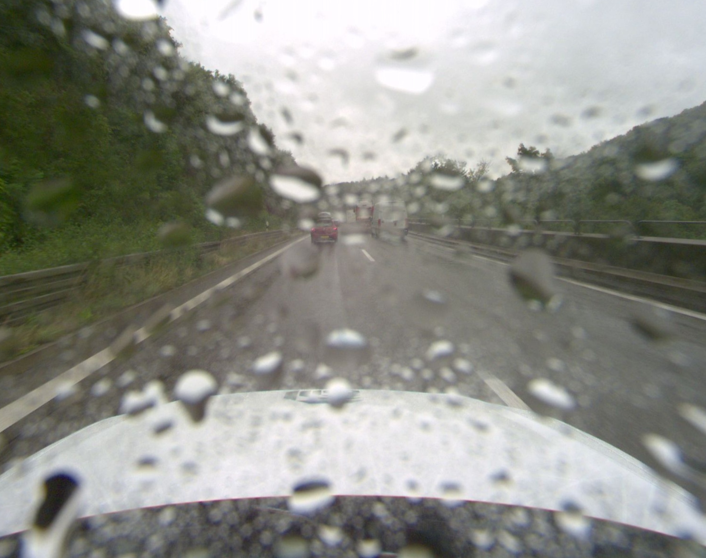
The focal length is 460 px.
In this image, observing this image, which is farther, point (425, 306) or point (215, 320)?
point (425, 306)

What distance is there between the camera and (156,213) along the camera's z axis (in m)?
19.1

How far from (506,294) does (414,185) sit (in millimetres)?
57346

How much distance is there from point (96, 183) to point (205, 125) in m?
24.5

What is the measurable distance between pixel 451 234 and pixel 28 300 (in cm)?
2406

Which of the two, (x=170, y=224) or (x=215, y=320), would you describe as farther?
(x=170, y=224)

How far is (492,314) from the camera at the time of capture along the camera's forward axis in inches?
290

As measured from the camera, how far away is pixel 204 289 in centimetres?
1033

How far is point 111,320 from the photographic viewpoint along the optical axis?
6.70m

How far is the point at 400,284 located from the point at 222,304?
3.99 metres

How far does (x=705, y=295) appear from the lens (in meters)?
8.38

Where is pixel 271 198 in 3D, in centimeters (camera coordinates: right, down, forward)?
(-1346, -1297, 7305)

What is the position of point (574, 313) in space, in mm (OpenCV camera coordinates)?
(3252, 460, 7314)

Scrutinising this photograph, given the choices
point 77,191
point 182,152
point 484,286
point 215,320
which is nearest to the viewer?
point 215,320

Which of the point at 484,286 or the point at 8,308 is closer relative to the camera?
the point at 8,308

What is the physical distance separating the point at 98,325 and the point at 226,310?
2068 millimetres

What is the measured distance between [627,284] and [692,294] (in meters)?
1.37

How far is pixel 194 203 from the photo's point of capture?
23.7 metres

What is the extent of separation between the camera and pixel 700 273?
366 inches

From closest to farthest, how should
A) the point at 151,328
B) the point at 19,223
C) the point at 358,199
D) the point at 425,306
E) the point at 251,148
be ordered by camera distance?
the point at 151,328 → the point at 425,306 → the point at 19,223 → the point at 251,148 → the point at 358,199

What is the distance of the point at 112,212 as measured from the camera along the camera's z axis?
50.3 feet

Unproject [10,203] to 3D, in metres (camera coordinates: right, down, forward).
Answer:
(-8.95, -1.92, 11.17)

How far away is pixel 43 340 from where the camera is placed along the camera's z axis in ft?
17.4
